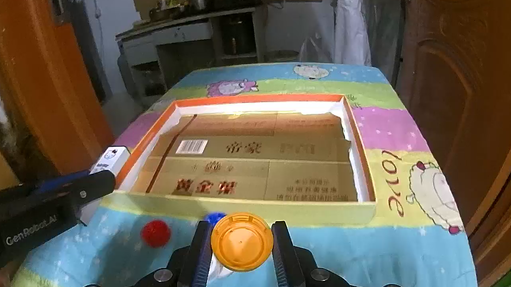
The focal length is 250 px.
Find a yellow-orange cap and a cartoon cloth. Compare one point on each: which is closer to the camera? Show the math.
Yellow-orange cap: at (242, 237), depth ~ 11.5 cm
Cartoon cloth: at (415, 244), depth ~ 18.8 cm
Depths: 11.5 < 18.8
Closer to the camera: yellow-orange cap
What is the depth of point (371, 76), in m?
0.508
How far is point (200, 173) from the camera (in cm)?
30.9
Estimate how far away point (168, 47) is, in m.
1.829
